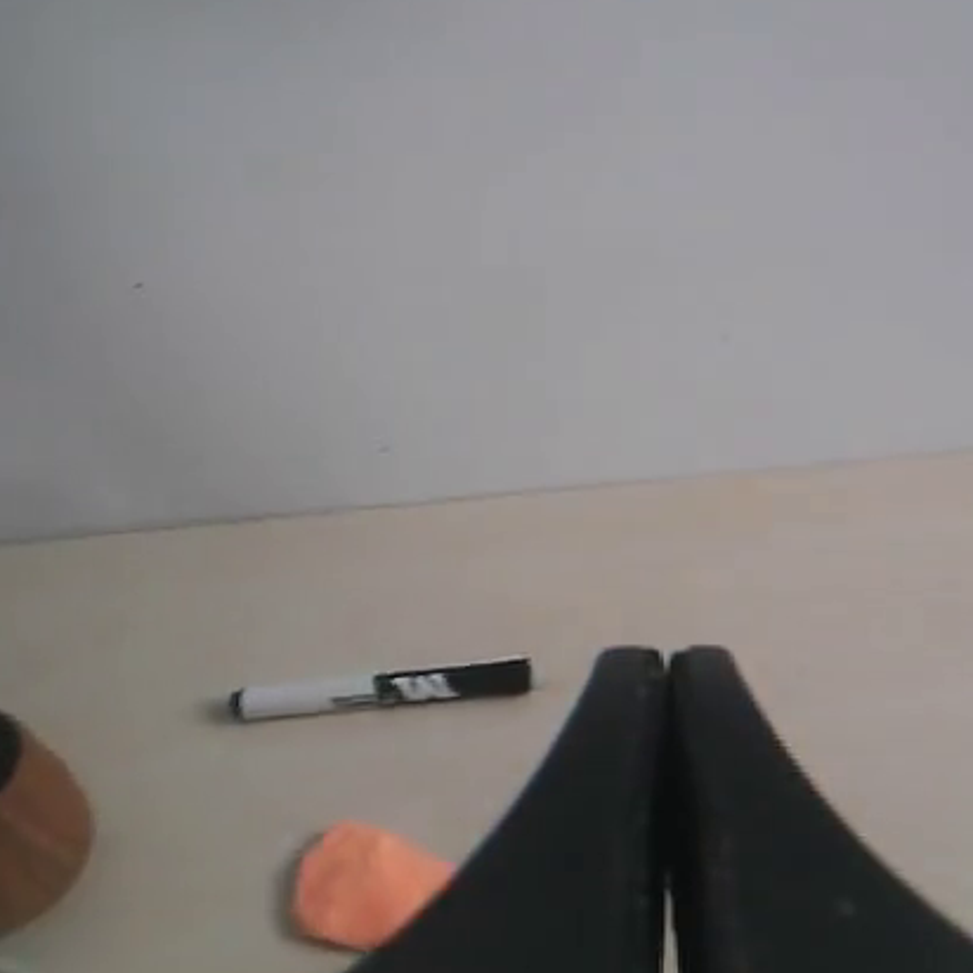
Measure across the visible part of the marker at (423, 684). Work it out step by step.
Actual size ≈ 14.7 cm
Endpoints: (229, 704), (530, 674)
Size in pixels = √((530 − 229)² + (704 − 674)²) = 302 px
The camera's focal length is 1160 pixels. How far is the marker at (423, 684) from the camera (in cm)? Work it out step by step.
Distance from the camera = focal length × actual size / size in pixels = 1160 × 14.7 / 302 = 56.5 cm
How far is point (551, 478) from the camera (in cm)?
68.4
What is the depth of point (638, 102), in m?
0.535
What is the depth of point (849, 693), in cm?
56.1
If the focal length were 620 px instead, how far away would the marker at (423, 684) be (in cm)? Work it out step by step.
Distance from the camera = focal length × actual size / size in pixels = 620 × 14.7 / 302 = 30.2 cm
